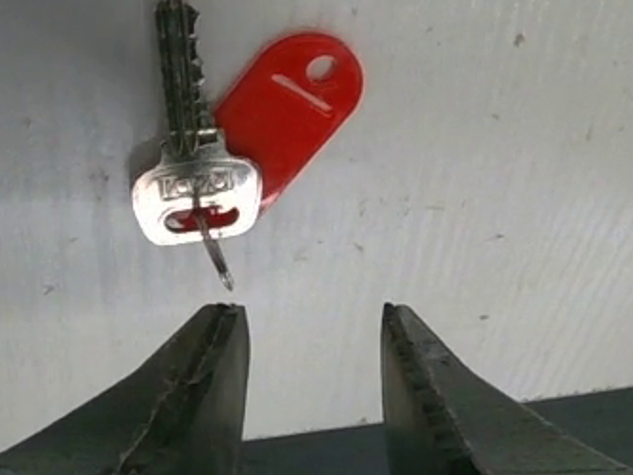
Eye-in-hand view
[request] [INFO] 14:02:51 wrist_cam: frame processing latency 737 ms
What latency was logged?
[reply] The logged frame processing latency was 737 ms.
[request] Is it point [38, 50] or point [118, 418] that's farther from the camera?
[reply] Point [38, 50]
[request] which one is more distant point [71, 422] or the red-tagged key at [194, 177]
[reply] The red-tagged key at [194, 177]
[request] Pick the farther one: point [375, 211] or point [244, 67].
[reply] Point [375, 211]
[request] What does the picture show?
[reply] Metal keys with a red plastic tag lie on a pale, scuffed surface, with two dark gripper jaws open at the bottom of the view.
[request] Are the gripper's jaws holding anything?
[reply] No, they're empty.
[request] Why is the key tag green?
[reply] The key tag is actually red, not green.
